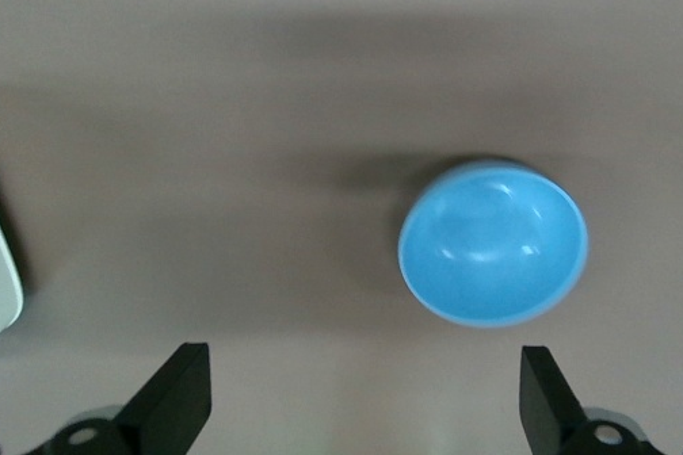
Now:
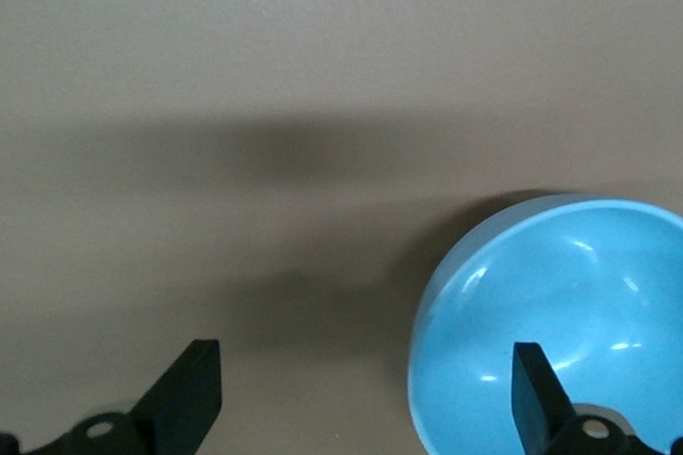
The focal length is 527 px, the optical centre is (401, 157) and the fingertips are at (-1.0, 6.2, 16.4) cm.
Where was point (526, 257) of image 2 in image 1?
[474, 193]
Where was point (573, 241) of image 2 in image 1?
[503, 187]
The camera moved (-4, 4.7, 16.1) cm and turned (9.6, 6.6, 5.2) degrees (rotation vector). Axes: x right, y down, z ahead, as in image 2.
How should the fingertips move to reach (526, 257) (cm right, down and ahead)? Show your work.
In image 1: (474, 193)
Lens distortion: small
Corrected for the turn = (474, 193) rotated by (-9.6, -6.6, -5.2) degrees = (421, 279)
Disparity in x = 421 − 526 = -105 px
Pixels from centre = 421 − 401 = 20 px
Depth = (focal length × move right − pixels from centre × move ahead) / disparity = (527 × (-4) − 20 × 16.1) / (-105) = (-2108 − 322) / (-105) = -2430 / (-105) = 23.1 cm
Right of the camera = (x − centre x) × depth / focal length = (526 − 401) × 23.1 / 527 = 5.5 cm
Down from the camera = (y − centre y) × depth / focal length = (257 − 157) × 23.1 / 527 = 4.4 cm
From the fingertips = (right, down, depth) − fingertips = (5.5, 4.4, 23.1) − (-1.0, 6.2, 16.4) = (6.5, -1.8, 6.7) cm
Would closing now pinch that exact spot? no
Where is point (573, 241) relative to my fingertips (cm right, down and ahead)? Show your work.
In image 1: (503, 187)
Lens distortion: small
Corrected for the turn = (503, 187) rotated by (-9.6, -6.6, -5.2) degrees = (449, 269)
Disparity in x = 449 − 573 = -124 px
Pixels from centre = 449 − 401 = 48 px
Depth = (focal length × move right − pixels from centre × move ahead) / disparity = (527 × (-4) − 48 × 16.1) / (-124) = (-2108 − 772.8) / (-124) = -2880.8 / (-124) = 23.2 cm
Right of the camera = (x − centre x) × depth / focal length = (573 − 401) × 23.2 / 527 = 7.6 cm
Down from the camera = (y − centre y) × depth / focal length = (241 − 157) × 23.2 / 527 = 3.7 cm
From the fingertips = (right, down, depth) − fingertips = (7.6, 3.7, 23.2) − (-1.0, 6.2, 16.4) = (8.6, -2.5, 6.8) cm
Would closing now pinch that exact spot? no
